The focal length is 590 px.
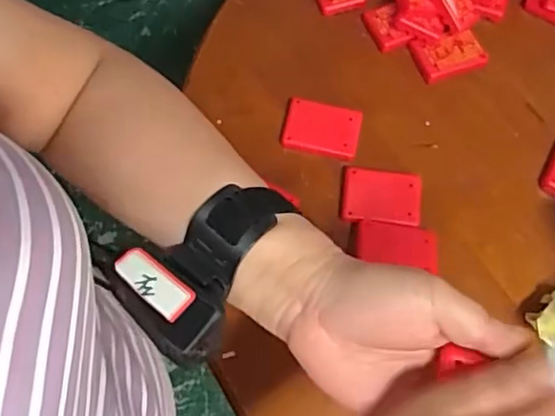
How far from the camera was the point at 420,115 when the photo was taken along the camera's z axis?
64.4 cm

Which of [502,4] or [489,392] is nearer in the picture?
[489,392]

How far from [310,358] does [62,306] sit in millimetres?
124

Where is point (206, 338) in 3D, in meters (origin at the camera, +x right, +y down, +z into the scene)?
(-0.033, 0.061, 0.298)

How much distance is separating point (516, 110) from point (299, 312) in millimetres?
463

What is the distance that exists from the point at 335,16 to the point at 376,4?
5.4cm

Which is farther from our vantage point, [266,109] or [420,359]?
[266,109]

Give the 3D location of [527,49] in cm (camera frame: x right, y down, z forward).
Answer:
(30.3, -19.2, 67.4)

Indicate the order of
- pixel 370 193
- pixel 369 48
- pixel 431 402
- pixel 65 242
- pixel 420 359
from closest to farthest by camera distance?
pixel 65 242 → pixel 431 402 → pixel 420 359 → pixel 370 193 → pixel 369 48

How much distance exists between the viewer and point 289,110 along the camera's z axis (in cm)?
62.6

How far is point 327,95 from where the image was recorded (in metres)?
0.636

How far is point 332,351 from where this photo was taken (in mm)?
295

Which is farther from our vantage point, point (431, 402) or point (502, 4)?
point (502, 4)

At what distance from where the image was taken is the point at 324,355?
29.8 centimetres

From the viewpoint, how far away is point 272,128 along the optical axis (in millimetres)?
627

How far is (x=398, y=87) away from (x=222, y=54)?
0.659 ft

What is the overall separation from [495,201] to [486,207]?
0.013 meters

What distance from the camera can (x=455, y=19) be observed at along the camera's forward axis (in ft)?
2.112

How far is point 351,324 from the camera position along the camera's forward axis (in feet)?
0.943

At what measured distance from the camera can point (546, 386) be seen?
0.261 m

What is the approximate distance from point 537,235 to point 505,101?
0.517 feet

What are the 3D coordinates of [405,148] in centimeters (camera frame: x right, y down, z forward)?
(14.1, -6.6, 63.3)

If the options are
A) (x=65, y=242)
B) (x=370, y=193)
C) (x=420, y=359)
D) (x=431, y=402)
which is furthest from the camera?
(x=370, y=193)
